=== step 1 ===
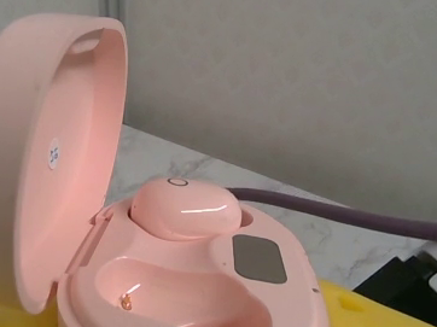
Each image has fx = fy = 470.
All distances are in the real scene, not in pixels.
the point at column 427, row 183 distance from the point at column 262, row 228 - 28.5 inches
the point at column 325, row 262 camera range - 24.7 inches
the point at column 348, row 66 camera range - 28.5 inches
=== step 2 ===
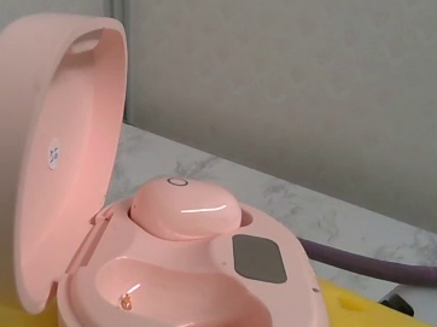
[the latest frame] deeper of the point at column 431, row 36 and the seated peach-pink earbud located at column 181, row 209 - the point at column 431, row 36
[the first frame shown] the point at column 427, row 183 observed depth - 29.4 inches
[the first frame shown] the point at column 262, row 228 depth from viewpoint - 3.7 inches
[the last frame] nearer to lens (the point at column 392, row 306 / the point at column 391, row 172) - the point at column 392, row 306
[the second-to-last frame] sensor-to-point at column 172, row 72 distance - 34.5 inches
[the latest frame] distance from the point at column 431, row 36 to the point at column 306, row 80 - 7.4 inches
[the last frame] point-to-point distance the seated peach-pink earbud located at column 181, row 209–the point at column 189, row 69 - 31.2 inches
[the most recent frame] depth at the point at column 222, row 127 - 34.8 inches
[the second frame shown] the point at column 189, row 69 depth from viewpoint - 33.8 inches
